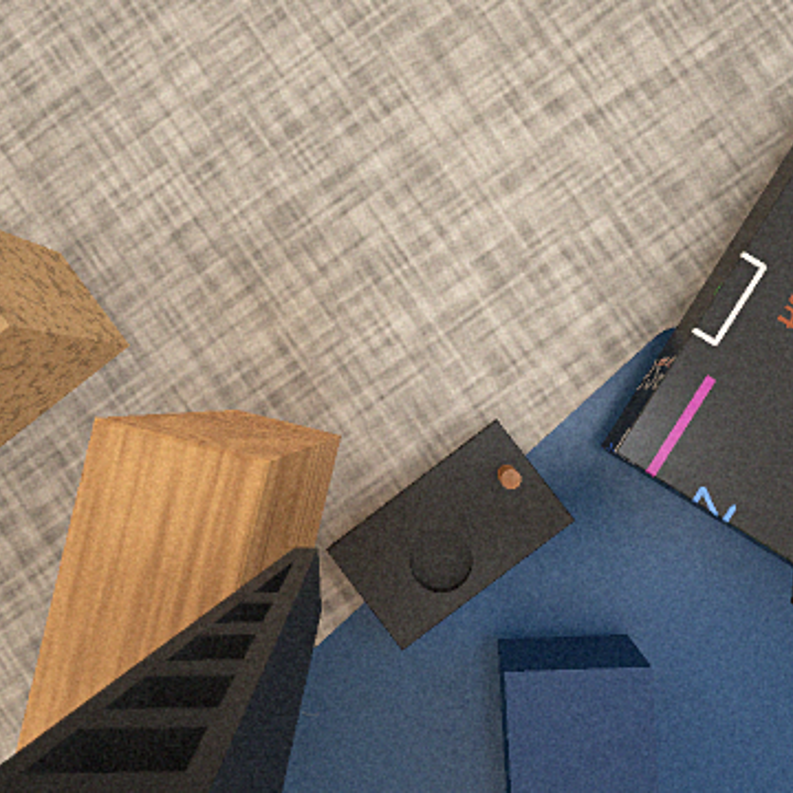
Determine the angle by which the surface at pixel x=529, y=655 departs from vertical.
0 deg.
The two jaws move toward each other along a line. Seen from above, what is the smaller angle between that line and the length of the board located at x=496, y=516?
36 deg.
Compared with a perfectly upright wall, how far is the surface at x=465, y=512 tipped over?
90 deg.
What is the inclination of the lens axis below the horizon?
86 deg.
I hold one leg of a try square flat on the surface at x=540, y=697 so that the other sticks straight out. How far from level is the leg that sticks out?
90 deg.
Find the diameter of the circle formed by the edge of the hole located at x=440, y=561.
2 cm.
